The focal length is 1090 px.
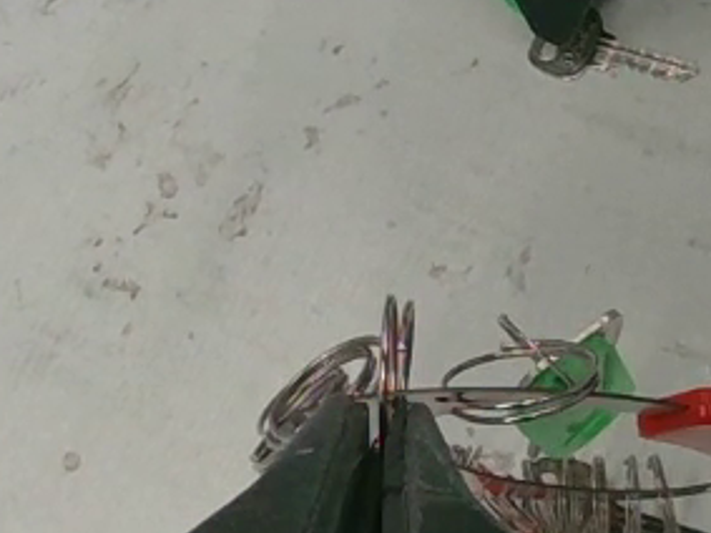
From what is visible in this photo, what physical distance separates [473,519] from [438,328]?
0.24 meters

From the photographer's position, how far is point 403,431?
129 millimetres

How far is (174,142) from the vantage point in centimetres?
39.2

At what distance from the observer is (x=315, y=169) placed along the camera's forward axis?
0.37m

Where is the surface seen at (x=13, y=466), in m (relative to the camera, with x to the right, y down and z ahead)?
(-0.116, 0.068, 0.375)

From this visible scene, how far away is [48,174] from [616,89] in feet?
0.68

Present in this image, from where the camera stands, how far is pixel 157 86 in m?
0.40

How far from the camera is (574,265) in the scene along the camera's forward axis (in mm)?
326

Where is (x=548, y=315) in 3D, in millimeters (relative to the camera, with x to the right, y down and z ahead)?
(58, 15, 324)

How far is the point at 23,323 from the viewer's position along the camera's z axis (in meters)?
0.39

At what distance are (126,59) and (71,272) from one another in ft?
0.27

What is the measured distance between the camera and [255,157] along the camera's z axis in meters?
0.38

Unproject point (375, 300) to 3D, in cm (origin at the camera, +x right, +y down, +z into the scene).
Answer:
(0.7, 1.1, 34.6)

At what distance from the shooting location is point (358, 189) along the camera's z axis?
36.0cm

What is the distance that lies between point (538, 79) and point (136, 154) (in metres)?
0.15

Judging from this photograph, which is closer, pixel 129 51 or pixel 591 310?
pixel 591 310

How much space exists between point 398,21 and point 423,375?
0.407 feet

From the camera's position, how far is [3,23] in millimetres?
437

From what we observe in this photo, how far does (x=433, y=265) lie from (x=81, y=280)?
5.08 inches
